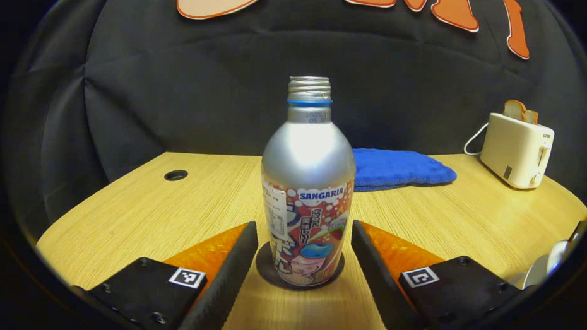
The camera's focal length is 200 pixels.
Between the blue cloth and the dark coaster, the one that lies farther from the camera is the blue cloth.
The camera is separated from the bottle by ten centimetres.
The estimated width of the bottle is five centimetres.
